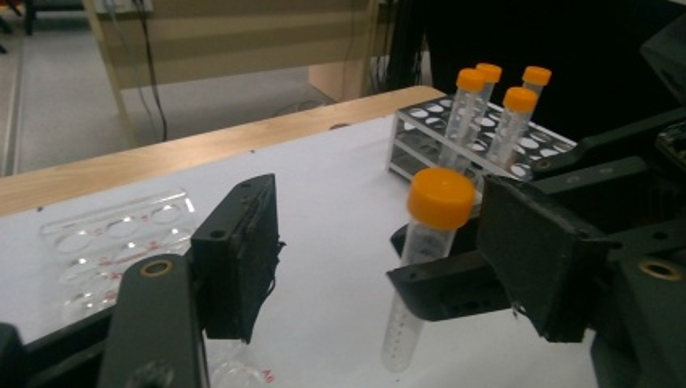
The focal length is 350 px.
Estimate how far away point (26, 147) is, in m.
1.574
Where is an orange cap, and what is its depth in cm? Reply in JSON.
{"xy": [442, 189], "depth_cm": 11.5}
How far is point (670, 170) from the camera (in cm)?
11.6
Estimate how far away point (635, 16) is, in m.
0.808
